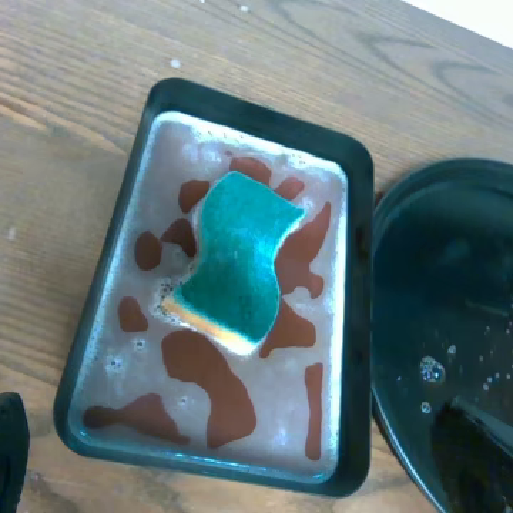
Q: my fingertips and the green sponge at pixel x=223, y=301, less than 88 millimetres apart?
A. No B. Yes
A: A
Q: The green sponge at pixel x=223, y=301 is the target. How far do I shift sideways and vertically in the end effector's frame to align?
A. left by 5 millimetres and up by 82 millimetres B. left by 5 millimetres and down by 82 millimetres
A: B
